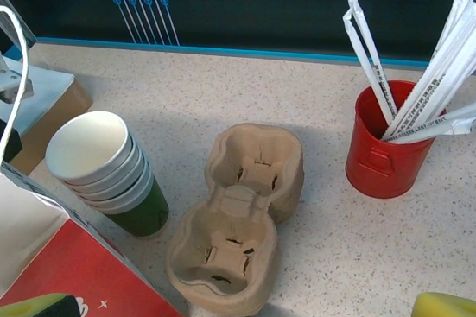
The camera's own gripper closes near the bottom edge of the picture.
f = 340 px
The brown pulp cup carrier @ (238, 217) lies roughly 25.9 cm from the fingertips.
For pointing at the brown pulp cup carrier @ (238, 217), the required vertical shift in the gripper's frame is down.
